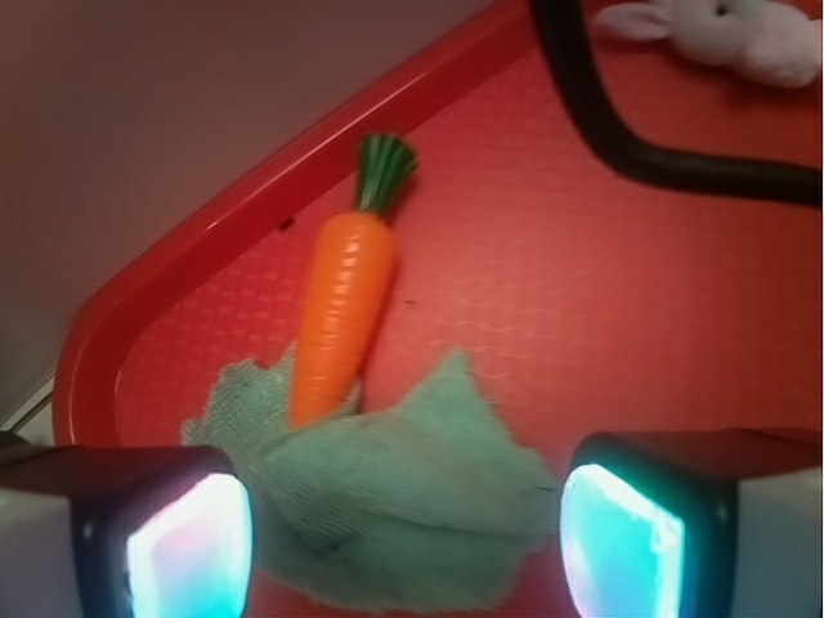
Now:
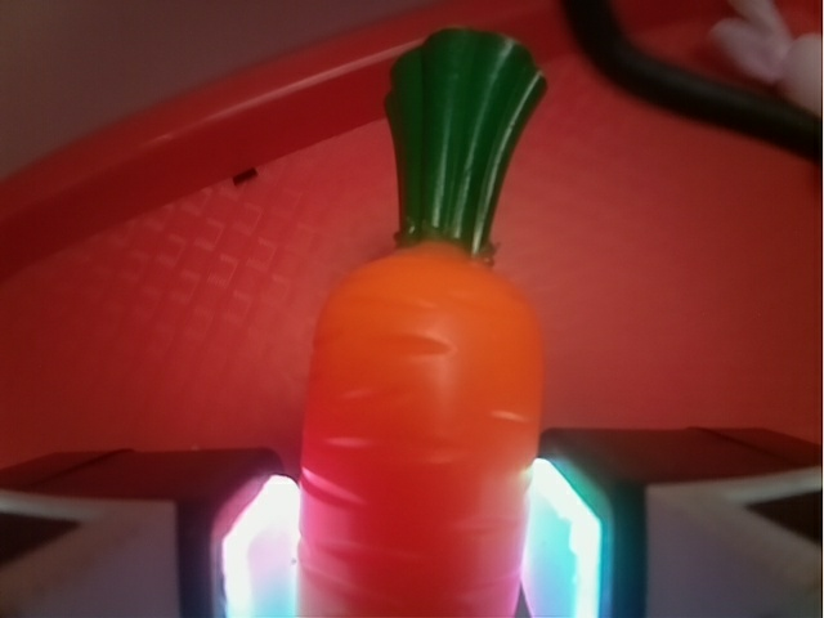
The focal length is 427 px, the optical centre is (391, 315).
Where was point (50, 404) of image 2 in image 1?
[192, 385]
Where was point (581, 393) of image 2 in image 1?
[557, 301]
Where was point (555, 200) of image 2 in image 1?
[510, 169]
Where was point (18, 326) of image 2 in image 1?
[162, 338]
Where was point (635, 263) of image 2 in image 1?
[580, 199]
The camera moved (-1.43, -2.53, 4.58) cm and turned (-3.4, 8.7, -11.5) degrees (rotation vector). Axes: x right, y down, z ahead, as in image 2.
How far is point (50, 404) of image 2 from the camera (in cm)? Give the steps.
In image 1: (192, 385)
Lens distortion: too large to triangulate
Depth by eye: about 11.1 cm
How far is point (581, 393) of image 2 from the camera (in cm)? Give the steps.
In image 1: (557, 301)
Lens distortion: small
Without the rotation = (557, 301) rotated by (3.4, -8.7, 11.5) degrees = (489, 303)
Disparity in x = 489 - 581 = -92 px
Pixels from centre = 489 - 391 = 98 px
Depth = (focal length * move right - pixels from centre * move ahead) / disparity = (427 * (-1.43) - 98 * 4.58) / (-92) = (-610.61 - 448.84) / (-92) = -1059.45 / (-92) = 11.5 cm
